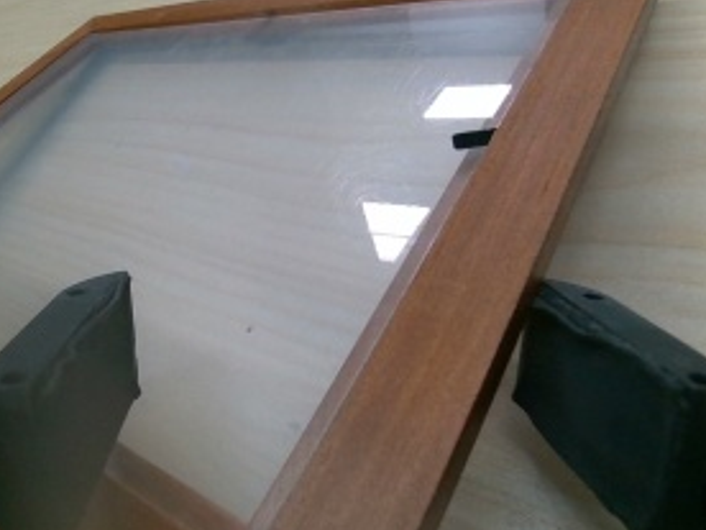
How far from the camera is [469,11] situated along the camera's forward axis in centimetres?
19.2

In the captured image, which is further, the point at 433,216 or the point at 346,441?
the point at 433,216

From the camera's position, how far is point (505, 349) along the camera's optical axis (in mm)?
79

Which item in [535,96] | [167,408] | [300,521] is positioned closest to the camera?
[300,521]

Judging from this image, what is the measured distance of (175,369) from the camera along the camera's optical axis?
15.1cm

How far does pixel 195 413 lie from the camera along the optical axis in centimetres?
14.1

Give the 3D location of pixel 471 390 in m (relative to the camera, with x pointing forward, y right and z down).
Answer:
(0.074, 0.015, 0.016)

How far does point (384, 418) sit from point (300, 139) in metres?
0.131

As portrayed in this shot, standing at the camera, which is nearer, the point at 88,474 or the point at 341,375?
the point at 88,474

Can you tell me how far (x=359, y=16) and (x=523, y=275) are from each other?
164 millimetres

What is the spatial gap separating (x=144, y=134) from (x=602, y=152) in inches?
6.60

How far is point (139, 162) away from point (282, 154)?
0.066m

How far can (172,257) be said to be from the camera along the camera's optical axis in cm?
17.8

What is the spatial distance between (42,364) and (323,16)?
0.641 feet

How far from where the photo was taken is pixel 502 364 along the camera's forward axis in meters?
0.080

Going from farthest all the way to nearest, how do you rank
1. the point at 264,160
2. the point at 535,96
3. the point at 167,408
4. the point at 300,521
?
the point at 264,160 → the point at 167,408 → the point at 535,96 → the point at 300,521

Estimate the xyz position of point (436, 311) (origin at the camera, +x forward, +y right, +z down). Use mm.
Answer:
(83, 12, 7)

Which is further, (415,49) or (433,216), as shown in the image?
(415,49)

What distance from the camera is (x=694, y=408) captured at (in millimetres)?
66

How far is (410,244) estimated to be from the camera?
148 mm

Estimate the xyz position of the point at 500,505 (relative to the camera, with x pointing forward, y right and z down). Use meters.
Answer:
(0.110, 0.028, 0.046)

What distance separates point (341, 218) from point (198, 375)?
60 millimetres

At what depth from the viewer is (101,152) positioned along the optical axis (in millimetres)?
227
